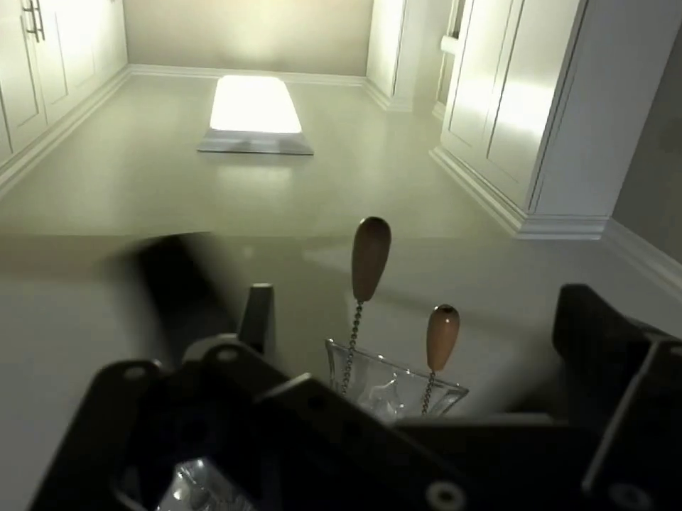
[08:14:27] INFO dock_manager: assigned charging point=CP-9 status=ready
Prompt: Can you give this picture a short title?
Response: Pull Chains in a Lit Room

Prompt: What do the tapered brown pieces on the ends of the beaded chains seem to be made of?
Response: They look like they're made of wood.

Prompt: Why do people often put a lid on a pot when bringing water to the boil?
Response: The lid keeps heat and steam in, so the water boils sooner.

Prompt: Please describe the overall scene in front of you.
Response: I see a room with pale cabinets on both sides and a bright rectangular light on a smooth, pale surface that looks like a ceiling. Closer to me, two brown tapered knobs on beaded chains stand out beside a clear glass piece. Dark, partly blurred shapes fill much of the lower part of the view.

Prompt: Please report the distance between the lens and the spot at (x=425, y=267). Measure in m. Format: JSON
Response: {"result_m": 1.61}

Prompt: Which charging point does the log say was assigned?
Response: CP-9

